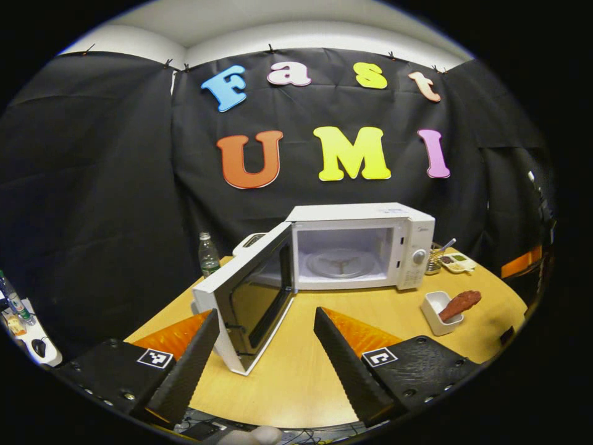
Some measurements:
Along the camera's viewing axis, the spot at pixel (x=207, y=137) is 30.8 inches out.
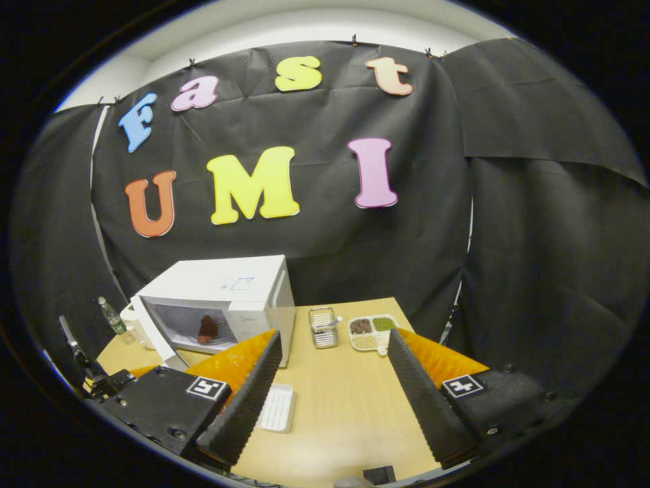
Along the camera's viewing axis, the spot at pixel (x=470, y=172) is 28.9 inches out.
